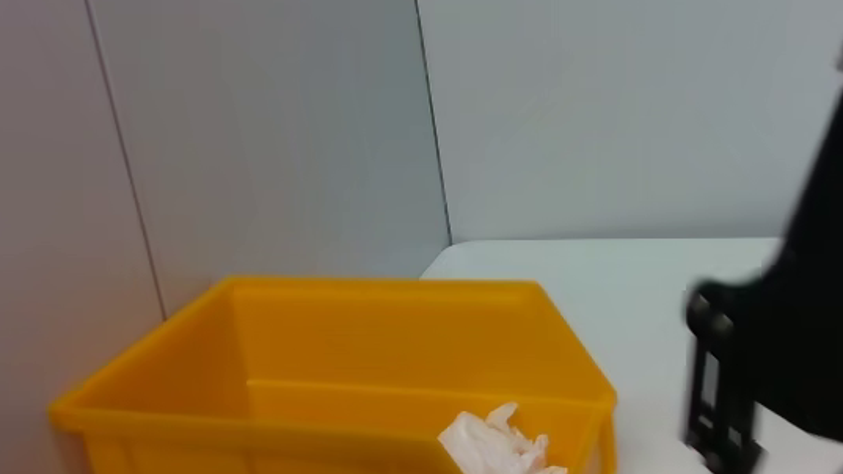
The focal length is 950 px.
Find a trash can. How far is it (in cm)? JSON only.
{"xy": [295, 363], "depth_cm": 52.7}
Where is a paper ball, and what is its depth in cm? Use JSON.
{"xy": [499, 459], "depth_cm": 45.2}
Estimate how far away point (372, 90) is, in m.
0.742
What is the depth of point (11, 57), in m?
0.403
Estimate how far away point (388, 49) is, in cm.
77.0
